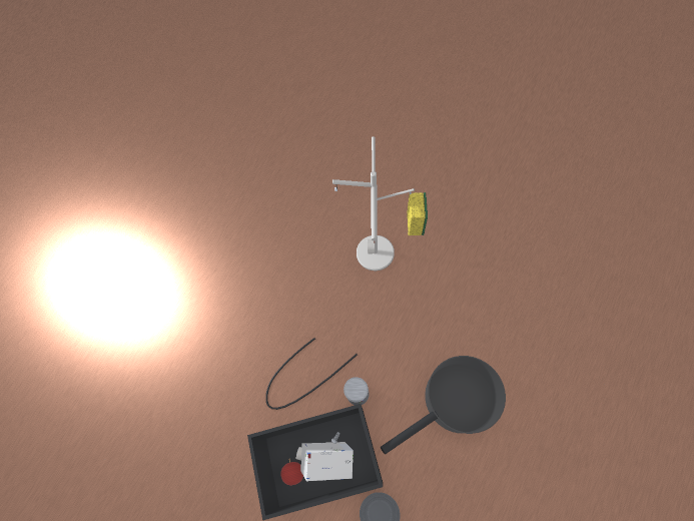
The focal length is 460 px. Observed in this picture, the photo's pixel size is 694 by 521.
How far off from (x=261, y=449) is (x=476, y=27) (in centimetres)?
170.5

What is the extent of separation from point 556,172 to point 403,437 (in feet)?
3.322

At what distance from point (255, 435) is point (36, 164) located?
4.538 ft

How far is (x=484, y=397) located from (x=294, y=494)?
0.595 m

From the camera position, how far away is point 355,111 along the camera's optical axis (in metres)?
1.724

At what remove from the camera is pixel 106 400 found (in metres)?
1.380

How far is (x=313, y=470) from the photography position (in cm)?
116.0

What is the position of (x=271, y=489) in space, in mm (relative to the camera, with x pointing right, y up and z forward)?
(-202, -614, 1210)

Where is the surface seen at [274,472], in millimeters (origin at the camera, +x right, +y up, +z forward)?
(-203, -596, 1271)

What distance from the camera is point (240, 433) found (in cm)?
131.9

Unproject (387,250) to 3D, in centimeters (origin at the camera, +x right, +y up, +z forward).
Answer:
(12.8, 3.0, 149.0)

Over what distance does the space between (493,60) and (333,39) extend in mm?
622

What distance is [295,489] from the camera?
4.107 ft

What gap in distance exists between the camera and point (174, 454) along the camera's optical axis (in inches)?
51.52

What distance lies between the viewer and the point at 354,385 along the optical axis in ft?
4.044

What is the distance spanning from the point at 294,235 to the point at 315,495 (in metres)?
0.793

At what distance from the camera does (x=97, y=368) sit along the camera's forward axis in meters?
1.420

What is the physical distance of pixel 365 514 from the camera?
47.76 inches
